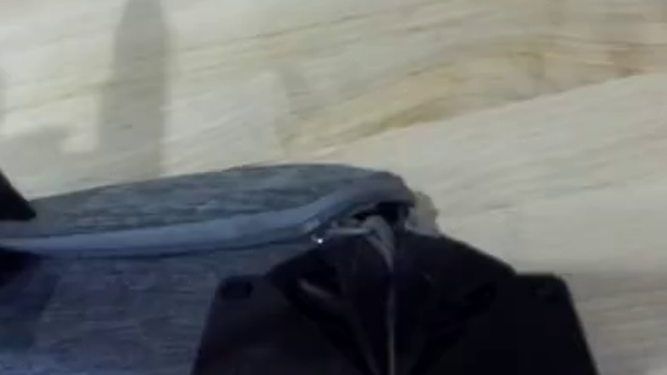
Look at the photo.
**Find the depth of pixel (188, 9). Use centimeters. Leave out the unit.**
33.1

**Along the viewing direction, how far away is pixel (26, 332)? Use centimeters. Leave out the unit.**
23.6

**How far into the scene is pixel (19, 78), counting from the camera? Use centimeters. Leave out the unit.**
34.3

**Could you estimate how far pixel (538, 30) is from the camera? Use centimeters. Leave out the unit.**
28.4

